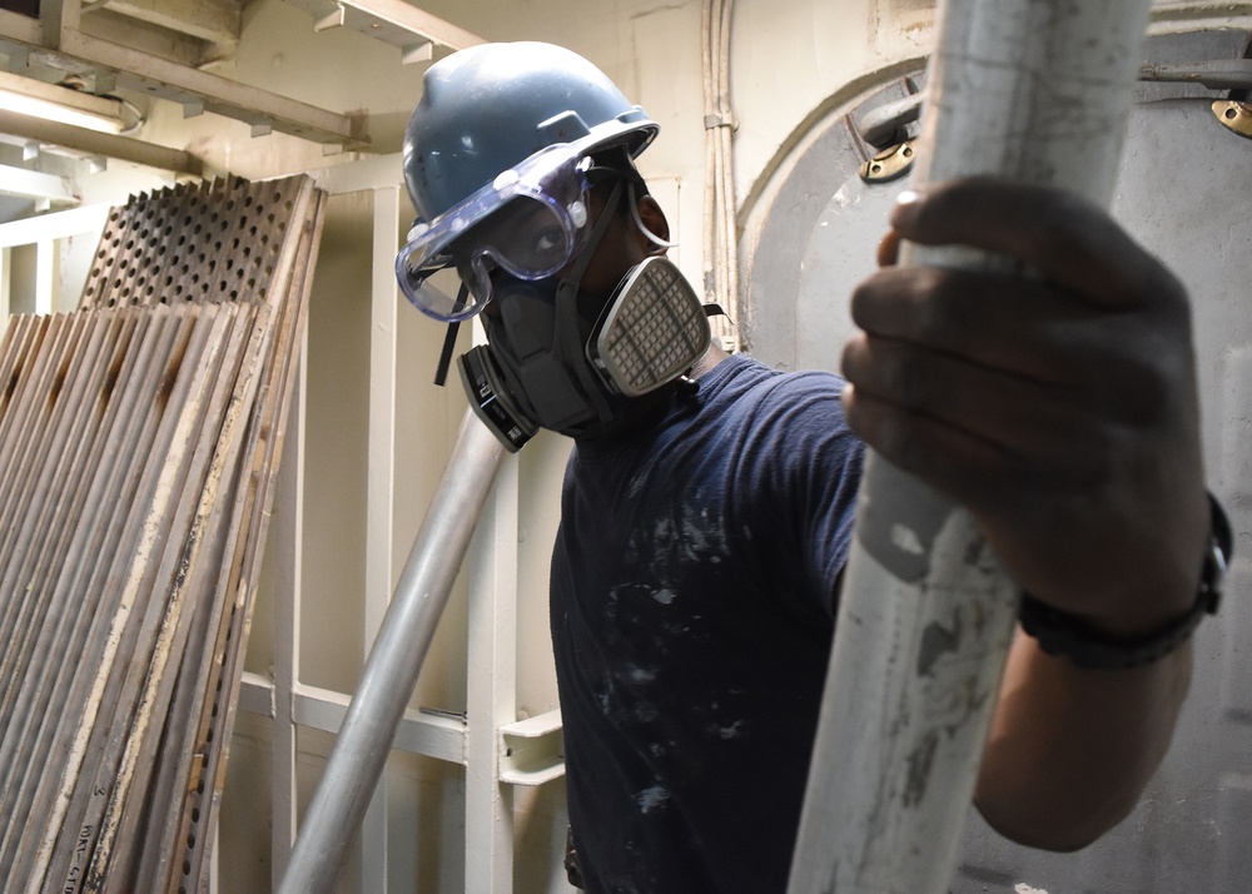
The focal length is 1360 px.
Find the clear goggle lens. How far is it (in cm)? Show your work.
Pixel: (501, 233)
Edge pixels: (406, 293), (586, 180)
Size in the image = √((586 − 406)² + (293 − 180)²) = 213 px
Physical size ≈ 17.5 cm
Distance from the camera = focal length × physical size / size in the image = 1360 × 17.5 / 213 = 111.7 cm
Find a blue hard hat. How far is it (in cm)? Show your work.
Pixel: (508, 118)
Edge pixels: (403, 150), (616, 88)
Size in the image = √((616 − 403)² + (150 − 88)²) = 222 px
Physical size ≈ 18.8 cm
Distance from the camera = focal length × physical size / size in the image = 1360 × 18.8 / 222 = 115.2 cm
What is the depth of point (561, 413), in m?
1.109
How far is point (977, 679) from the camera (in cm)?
59.4
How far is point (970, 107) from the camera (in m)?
0.566
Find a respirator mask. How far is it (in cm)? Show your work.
Pixel: (549, 311)
Edge pixels: (458, 205), (641, 396)
Size in the image = √((641 − 458)² + (396 − 205)²) = 265 px
Physical size ≈ 21.6 cm
Distance from the camera = focal length × physical size / size in the image = 1360 × 21.6 / 265 = 110.9 cm
